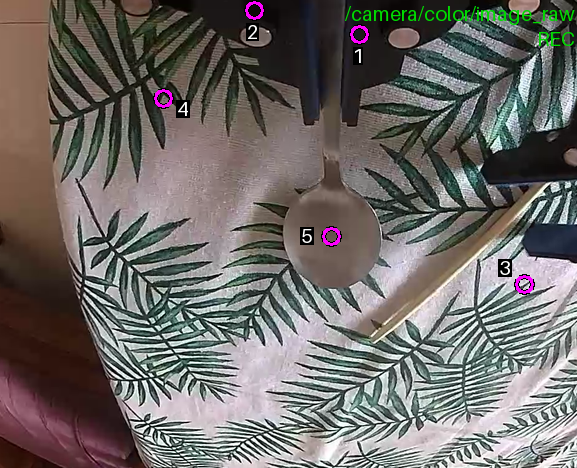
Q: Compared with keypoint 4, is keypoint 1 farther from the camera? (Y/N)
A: N.
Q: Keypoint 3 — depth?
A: ~0.186 m.
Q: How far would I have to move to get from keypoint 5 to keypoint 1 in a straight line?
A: ~0.092 m.
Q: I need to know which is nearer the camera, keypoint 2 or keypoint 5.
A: Keypoint 2.
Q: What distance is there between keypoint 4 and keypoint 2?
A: ~0.085 m.
